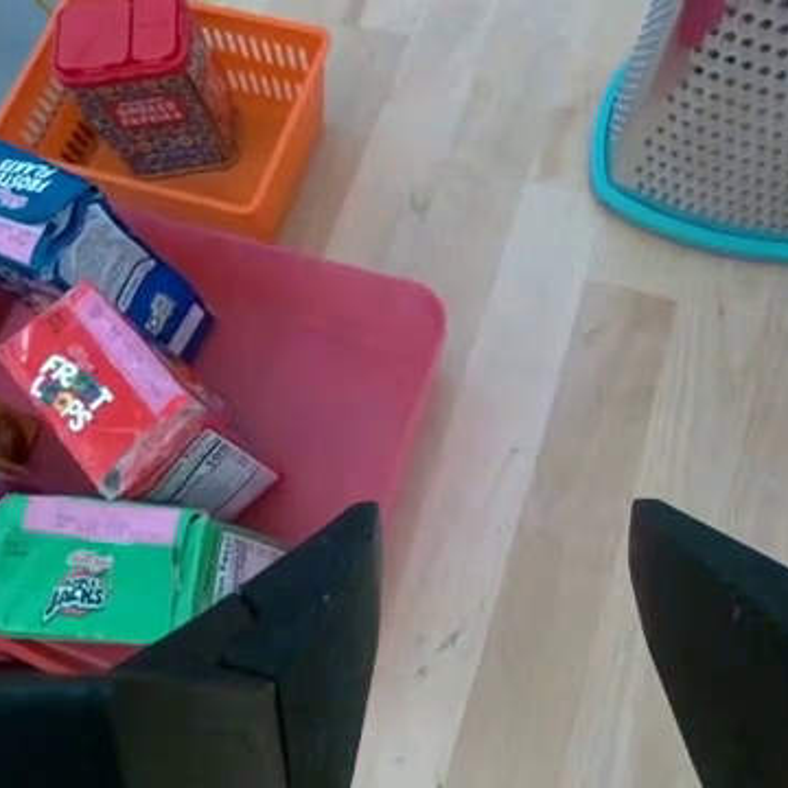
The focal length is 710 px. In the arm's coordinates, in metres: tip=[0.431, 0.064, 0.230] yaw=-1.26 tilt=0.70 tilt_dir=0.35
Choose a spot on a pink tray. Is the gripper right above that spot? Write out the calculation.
Pink tray: pixel (322, 375)
Spot straight below the gripper: (481, 616)
Gap right in the image ≈ -0.078 m
Gap up in the image ≈ 0.117 m
Image right, in the arm's axes = (cos(yaw), sin(yaw)) = (cos(-1.26), sin(-1.26)) = (0.306, -0.952)
Image up, in the arm's axes = (-sin(yaw), cos(yaw)) = (0.952, 0.306)
Move = gap right · image right + gap up · image up = -0.078 · (0.306, -0.952) + 0.117 · (0.952, 0.306) = (0.088, 0.110) m
Goal = tip + move = (0.431, 0.064) + (0.088, 0.110) = (0.519, 0.174) m
Distance to move = √(0.088² + 0.110²) = 0.141 m
Lined up (within 0.02 m)? 0.141 ≥ 0.02, so no
